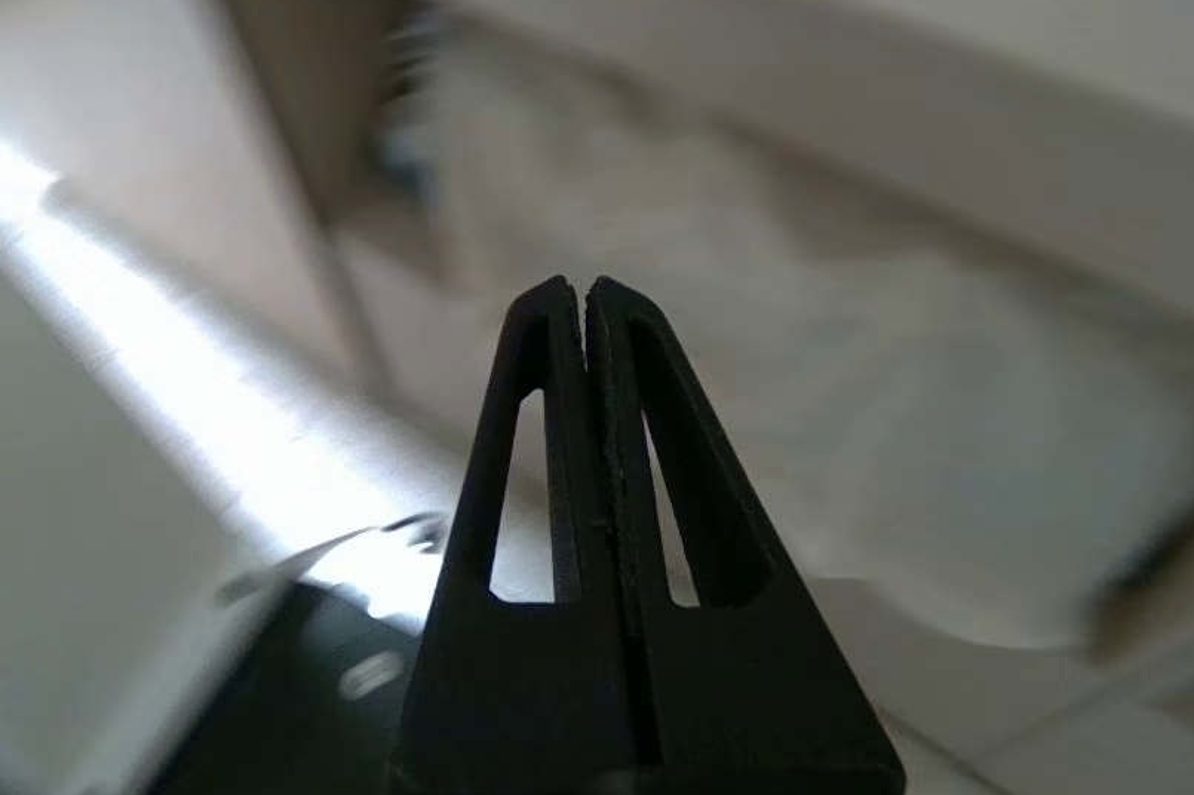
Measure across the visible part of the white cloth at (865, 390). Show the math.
Real size ≈ 64.8 cm
Edges: (433, 209), (1182, 524)
Size in pixels = √((1182 - 433)² + (524 - 209)²) = 813 px
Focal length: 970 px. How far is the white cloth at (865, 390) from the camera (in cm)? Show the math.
Depth = focal length · real size / size in pixels = 970 · 64.8 / 813 = 77.3 cm
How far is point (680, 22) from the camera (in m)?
0.48
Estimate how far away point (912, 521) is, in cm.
74.7
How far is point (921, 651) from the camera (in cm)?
87.9
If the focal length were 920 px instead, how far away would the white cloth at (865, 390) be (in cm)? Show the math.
Depth = focal length · real size / size in pixels = 920 · 64.8 / 813 = 73.3 cm
